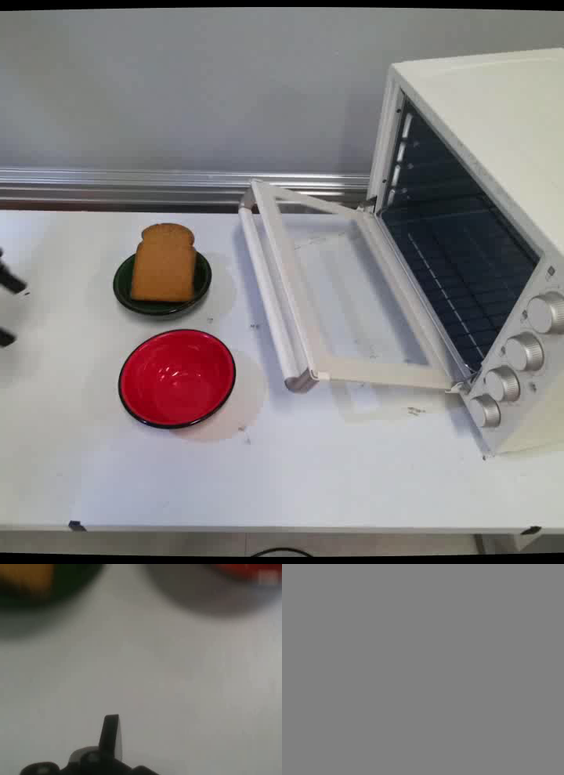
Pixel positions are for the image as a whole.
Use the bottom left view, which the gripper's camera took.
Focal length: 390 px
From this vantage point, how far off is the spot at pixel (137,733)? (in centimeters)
Around 33.4 cm.
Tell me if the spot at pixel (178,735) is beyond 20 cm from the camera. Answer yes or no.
Yes.
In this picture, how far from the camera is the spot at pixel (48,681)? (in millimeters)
Around 340 mm.
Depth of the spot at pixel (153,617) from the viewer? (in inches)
Around 13.8 in.
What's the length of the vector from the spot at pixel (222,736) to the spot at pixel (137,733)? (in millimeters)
Around 71 mm.
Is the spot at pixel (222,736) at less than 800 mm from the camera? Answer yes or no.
Yes.
